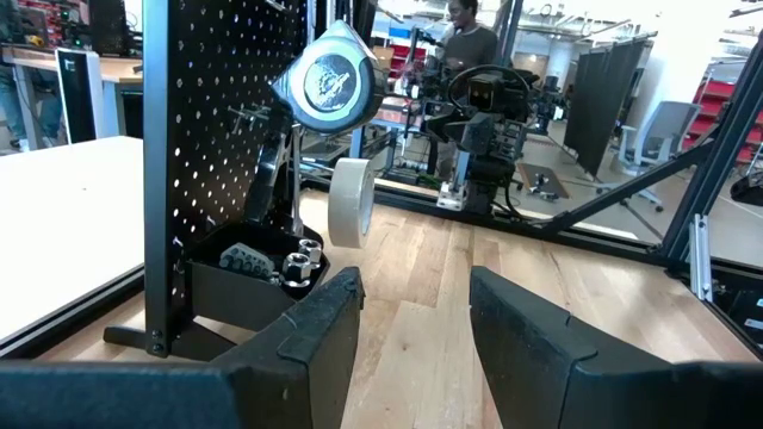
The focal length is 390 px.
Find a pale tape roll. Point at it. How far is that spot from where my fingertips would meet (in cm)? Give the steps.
Where the fingertips would meet: pixel (420, 285), depth ≈ 11.0 cm
Pale tape roll: pixel (351, 192), depth ≈ 44.5 cm
Ahead = object depth − fingertip depth = 44.5 − 11.0 = 33.5 cm
Right of the fingertips ≈ -4.8 cm
Down from the fingertips ≈ -4.9 cm
Total distance = √(ahead² + right² + down²) = √(33.5² + (-4.8)² + (-4.9)²) = 34.2 cm
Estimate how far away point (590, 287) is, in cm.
59.4
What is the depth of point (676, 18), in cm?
397.4
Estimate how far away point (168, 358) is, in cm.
30.4
